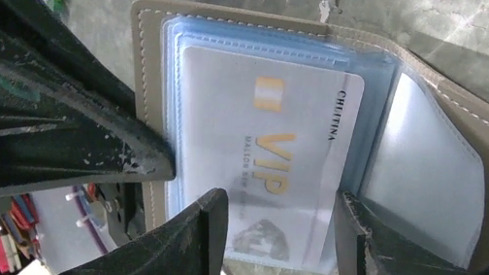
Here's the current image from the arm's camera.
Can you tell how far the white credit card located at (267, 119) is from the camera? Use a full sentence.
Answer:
The white credit card is at a depth of 13.4 cm.
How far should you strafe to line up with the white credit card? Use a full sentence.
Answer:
Taken left-right from the claw, the white credit card is located 0.4 cm left.
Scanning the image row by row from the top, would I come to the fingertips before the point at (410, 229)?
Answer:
Yes.
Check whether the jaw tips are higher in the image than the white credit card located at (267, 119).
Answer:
No.
